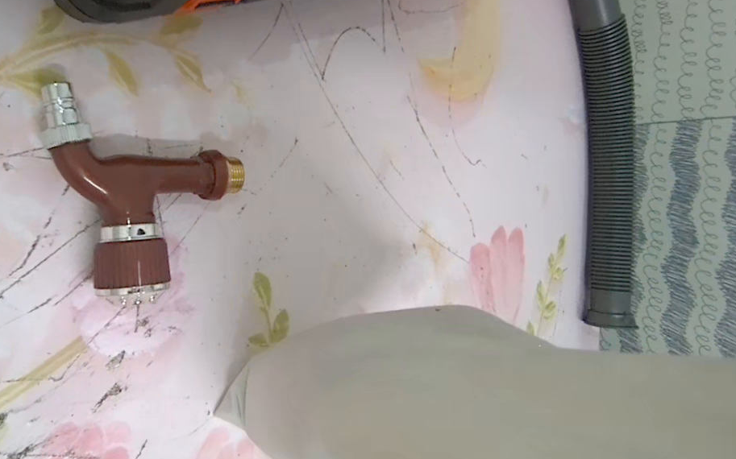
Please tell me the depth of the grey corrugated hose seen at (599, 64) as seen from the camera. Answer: 684 millimetres
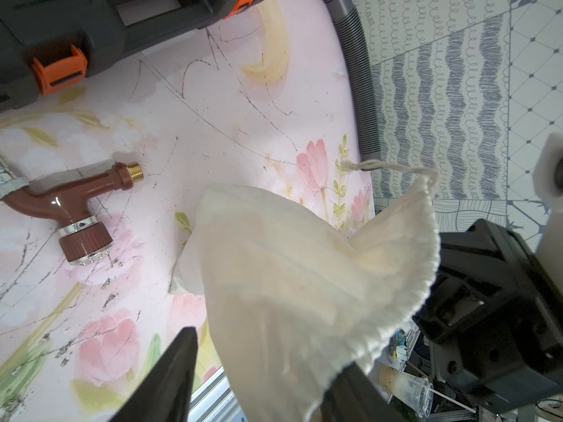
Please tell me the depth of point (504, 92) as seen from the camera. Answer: 537 millimetres
